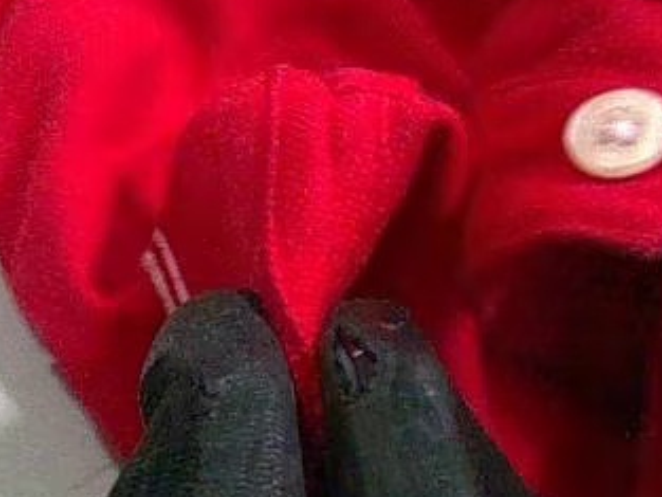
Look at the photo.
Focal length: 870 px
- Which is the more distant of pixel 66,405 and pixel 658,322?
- Pixel 66,405 is further.
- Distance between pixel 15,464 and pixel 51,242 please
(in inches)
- I'd say 1.5 inches.
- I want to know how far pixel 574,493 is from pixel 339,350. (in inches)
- About 2.0 inches, straight-line.
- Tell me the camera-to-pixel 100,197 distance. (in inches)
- Roughly 5.4 inches from the viewpoint.
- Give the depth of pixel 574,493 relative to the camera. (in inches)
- Pixel 574,493 sits about 4.5 inches away.
